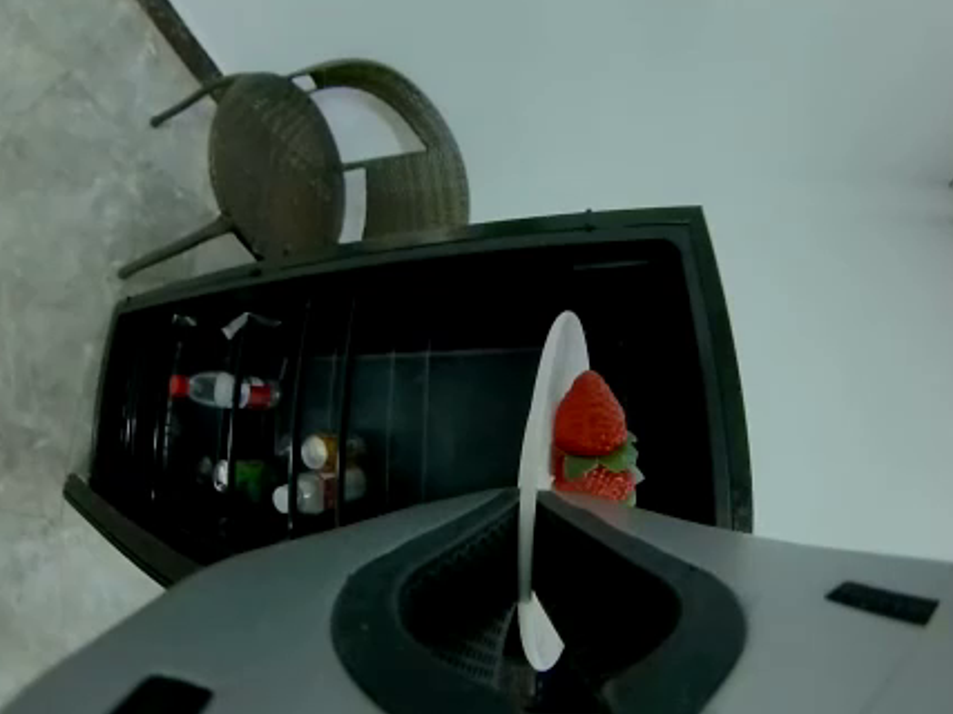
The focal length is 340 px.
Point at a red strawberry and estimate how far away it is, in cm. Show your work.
Position in the image: (592, 416)
Opposite edges: (590, 371), (590, 456)
Span in the image = 456 - 371 = 85 px
Physical span ≈ 3.5 cm
Depth = focal length · physical span / span in the image = 340 · 3.5 / 85 = 14.0 cm
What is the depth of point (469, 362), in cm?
57.6
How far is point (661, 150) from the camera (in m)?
0.857
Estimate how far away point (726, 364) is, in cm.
24.7
